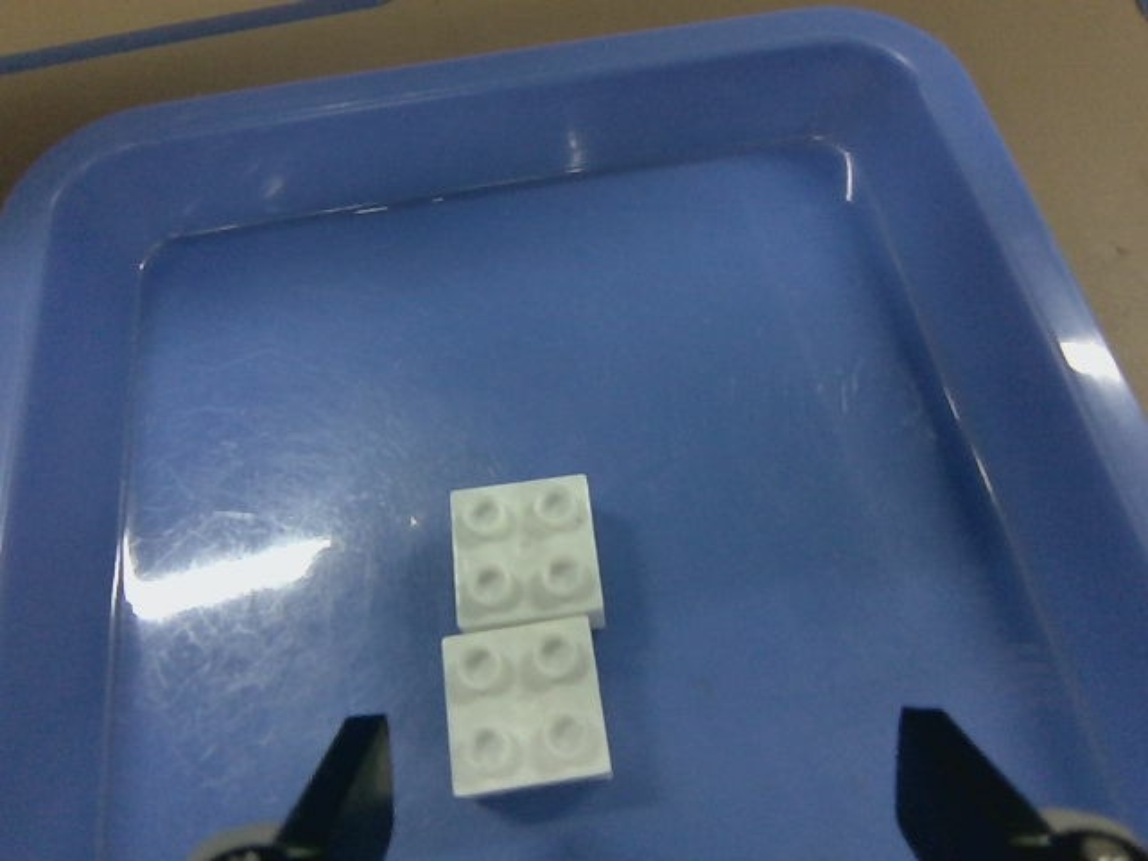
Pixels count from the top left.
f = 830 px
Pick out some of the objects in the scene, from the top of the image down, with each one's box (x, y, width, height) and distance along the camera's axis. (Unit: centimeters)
blue plastic tray: [0, 11, 1148, 850]; 21.5 cm
white toy brick: [450, 475, 154, 156]; 18.5 cm
white toy brick: [441, 617, 171, 179]; 17.1 cm

